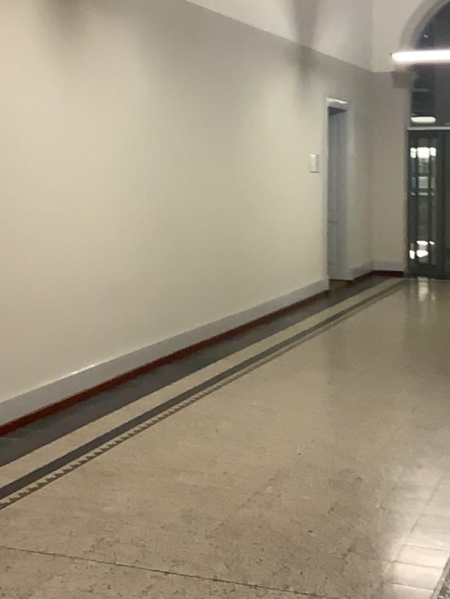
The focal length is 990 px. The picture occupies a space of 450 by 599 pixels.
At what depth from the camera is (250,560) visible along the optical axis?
4047 mm

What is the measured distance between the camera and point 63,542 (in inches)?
167

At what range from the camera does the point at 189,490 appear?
4879mm

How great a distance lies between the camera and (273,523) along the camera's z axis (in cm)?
445
